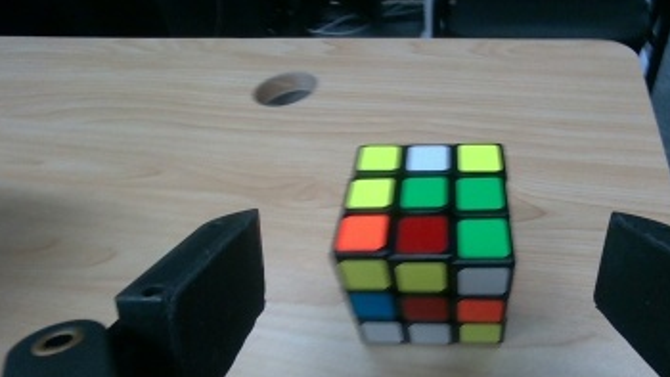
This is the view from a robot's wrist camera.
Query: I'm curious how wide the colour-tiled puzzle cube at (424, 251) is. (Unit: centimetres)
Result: About 5.4 cm across.
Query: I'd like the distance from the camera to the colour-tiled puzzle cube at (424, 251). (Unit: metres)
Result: The colour-tiled puzzle cube at (424, 251) sits about 0.126 m away.
